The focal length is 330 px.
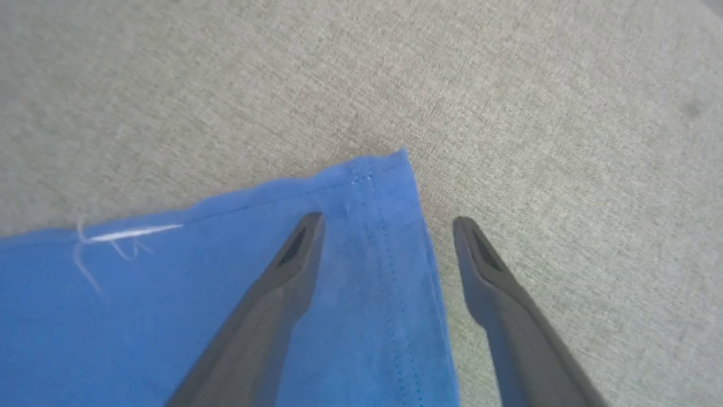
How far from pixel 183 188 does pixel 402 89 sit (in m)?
0.078

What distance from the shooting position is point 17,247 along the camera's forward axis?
3.95 inches

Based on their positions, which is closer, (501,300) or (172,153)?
(501,300)

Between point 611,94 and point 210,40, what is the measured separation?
0.495 feet

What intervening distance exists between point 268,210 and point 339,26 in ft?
0.219

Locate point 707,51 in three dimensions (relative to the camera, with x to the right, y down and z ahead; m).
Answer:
(0.155, -0.068, 0.130)

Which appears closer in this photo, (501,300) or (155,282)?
(501,300)

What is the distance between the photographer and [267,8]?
10.7 centimetres

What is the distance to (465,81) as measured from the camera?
0.115 m

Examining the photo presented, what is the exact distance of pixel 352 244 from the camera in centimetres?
11.0

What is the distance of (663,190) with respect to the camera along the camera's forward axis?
4.78 inches

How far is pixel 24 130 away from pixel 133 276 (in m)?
0.056

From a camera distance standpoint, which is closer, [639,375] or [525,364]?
[525,364]

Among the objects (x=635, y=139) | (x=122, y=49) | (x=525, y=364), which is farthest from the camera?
(x=635, y=139)

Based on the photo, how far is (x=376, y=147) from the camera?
110mm

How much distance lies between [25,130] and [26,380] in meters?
0.078

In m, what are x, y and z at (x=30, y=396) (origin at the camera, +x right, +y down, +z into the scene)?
(-0.103, 0.060, 0.100)

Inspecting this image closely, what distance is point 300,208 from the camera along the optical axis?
0.361 feet

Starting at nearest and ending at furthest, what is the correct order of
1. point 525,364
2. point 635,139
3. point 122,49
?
point 525,364 → point 122,49 → point 635,139

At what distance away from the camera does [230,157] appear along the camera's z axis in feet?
0.342

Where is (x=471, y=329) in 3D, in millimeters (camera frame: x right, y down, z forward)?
(38, 44, 112)

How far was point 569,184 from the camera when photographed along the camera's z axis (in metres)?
0.118

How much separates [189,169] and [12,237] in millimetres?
57
